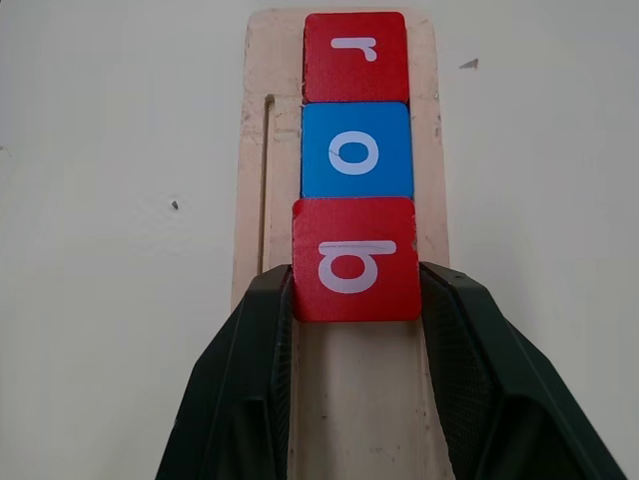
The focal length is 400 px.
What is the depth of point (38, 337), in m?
0.109
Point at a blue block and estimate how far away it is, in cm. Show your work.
Location: (342, 134)
Opposite edges: (302, 150), (410, 150)
Apparent size = 410 − 302 = 108 px
Physical size ≈ 2.9 cm
Distance = focal length × physical size ÷ apparent size = 400 × 2.9 ÷ 108 = 10.7 cm
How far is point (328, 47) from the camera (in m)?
0.112
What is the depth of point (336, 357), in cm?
10.1
